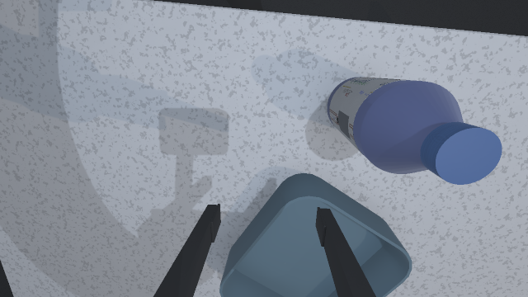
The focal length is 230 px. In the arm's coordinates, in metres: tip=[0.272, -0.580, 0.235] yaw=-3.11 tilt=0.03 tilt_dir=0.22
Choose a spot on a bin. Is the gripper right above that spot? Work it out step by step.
Bin: at (299, 250)
Spot straight below the gripper: (273, 147)
Gap right in the image ≈ 0.045 m
Gap up in the image ≈ -0.164 m
Image right, in the arm's axes = (cos(yaw), sin(yaw)) = (cos(-3.11), sin(-3.11)) = (-1.000, -0.032)
Image up, in the arm's axes = (-sin(yaw), cos(yaw)) = (0.032, -1.000)
Move = gap right * image right + gap up * image up = 0.045 * (-1.000, -0.032) + (-0.164) * (0.032, -1.000) = (-0.050, 0.163) m
New position = tip + move = (0.272, -0.580) + (-0.050, 0.163) = (0.222, -0.417) m
Length of the move = sqrt((-0.050)^2 + 0.163^2) = 0.170 m
Lined up (within 0.02 m)? 0.170 >= 0.02, so no
